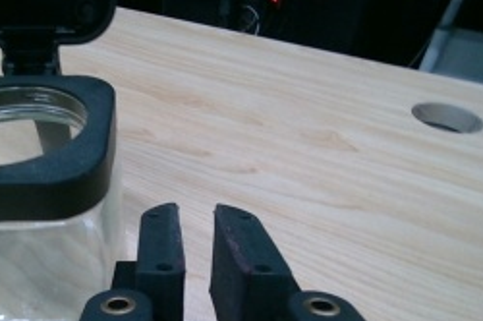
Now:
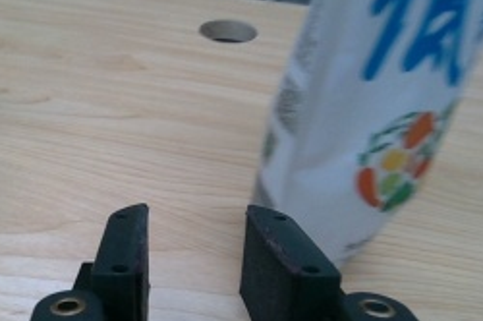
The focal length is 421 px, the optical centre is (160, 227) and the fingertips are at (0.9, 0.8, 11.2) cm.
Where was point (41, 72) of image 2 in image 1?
[243, 138]
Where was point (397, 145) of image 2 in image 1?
out of view
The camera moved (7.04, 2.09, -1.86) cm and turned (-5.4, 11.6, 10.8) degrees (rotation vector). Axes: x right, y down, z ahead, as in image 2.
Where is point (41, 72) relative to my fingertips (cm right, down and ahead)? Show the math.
Match in image 1: (243, 138)
Lens distortion: small
Corrected for the turn = (243, 138) rotated by (5.4, -11.6, -10.8) degrees = (136, 91)
Disparity in x = 136 - 41 = 95 px
Pixels from centre = 136 - 160 = -24 px
Depth = (focal length × move right - pixels from centre × move ahead) / disparity = (421 × 7.04 - (-24) × (-1.86)) / 95 = (2963.84 - 44.64) / 95 = 2919.2 / 95 = 30.7 cm
Right of the camera = (x - centre x) × depth / focal length = (41 - 160) × 30.7 / 421 = -8.7 cm
Down from the camera = (y - centre y) × depth / focal length = (72 - 227) × 30.7 / 421 = -11.3 cm
From the fingertips = (right, down, depth) - fingertips = (-8.7, -11.3, 30.7) - (0.9, 0.8, 11.2) = (-9.6, -12.1, 19.5) cm
Between the fingers? no
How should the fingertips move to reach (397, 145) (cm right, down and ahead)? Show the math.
Match in image 1: out of view, so can't triangulate
Depth by eye ≈ 12.7 cm
Right of the camera = (x - centre x) × depth / focal length = (397 - 160) × 12.7 / 421 = 7.1 cm
Down from the camera = (y - centre y) × depth / focal length = (145 - 227) × 12.7 / 421 = -2.5 cm
From the fingertips = (right, down, depth) - fingertips = (7.1, -2.5, 12.7) - (0.9, 0.8, 11.2) = (6.2, -3.3, 1.5) cm
Between the fingers? no
